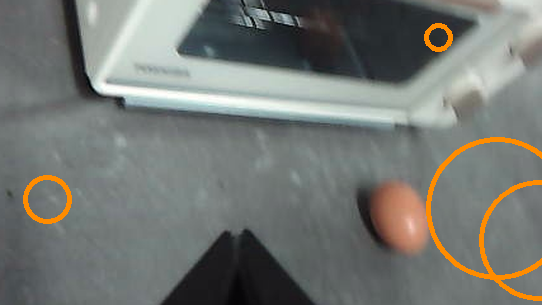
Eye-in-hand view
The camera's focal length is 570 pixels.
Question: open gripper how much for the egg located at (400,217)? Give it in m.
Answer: 0.047m

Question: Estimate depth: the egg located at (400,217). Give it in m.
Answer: 0.458m

